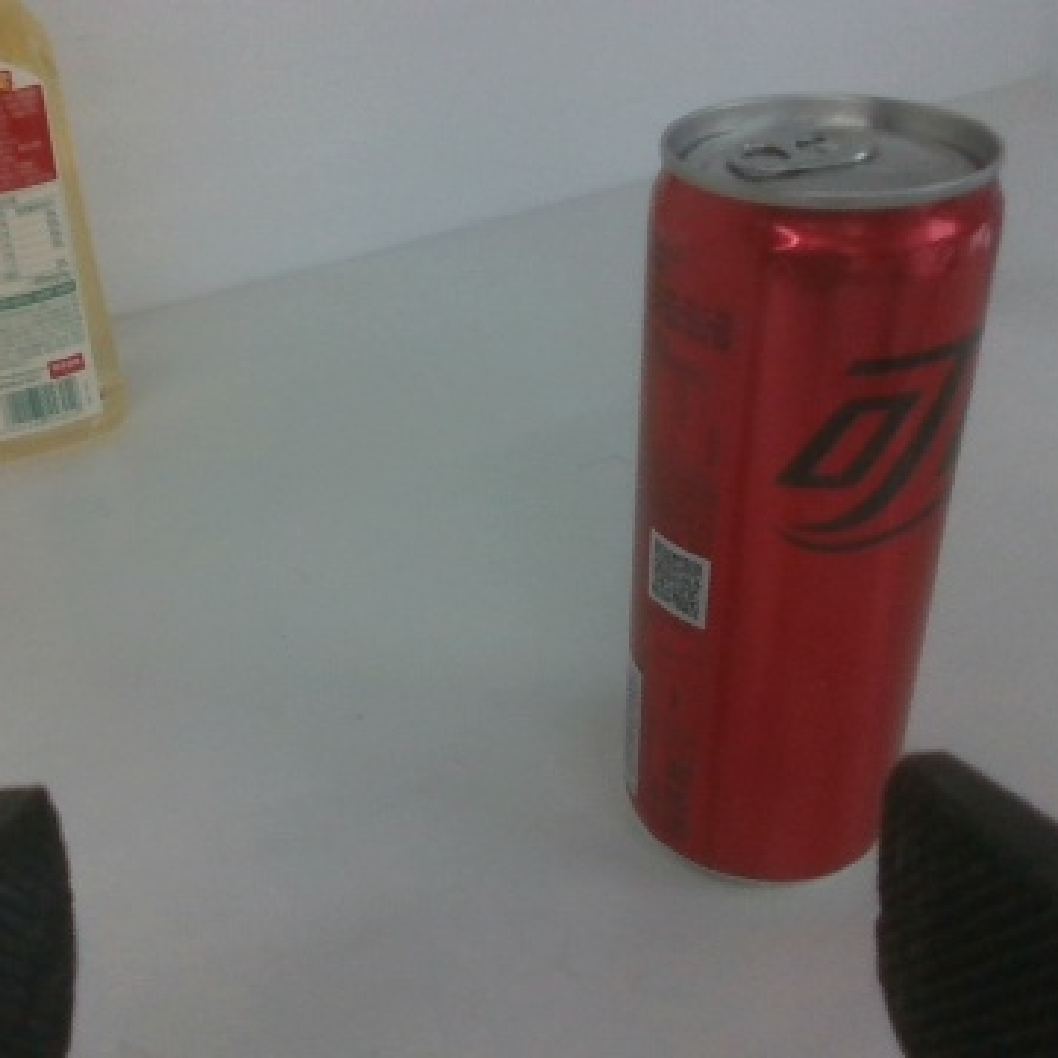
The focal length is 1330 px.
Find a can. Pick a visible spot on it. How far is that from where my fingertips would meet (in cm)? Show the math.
Where the fingertips would meet: pixel (482, 874), depth ≈ 11.9 cm
Can: pixel (792, 474), depth ≈ 21.7 cm
Forward = object depth − fingertip depth = 21.7 − 11.9 = 9.8 cm
Right of the fingertips ≈ 5.4 cm
Down from the fingertips ≈ -4.0 cm
Total distance = √(forward² + right² + down²) = √(9.8² + 5.4² + (-4.0)²) = 11.9 cm
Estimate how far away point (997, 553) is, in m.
0.37
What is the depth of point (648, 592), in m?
0.26
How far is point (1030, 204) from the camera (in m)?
0.60
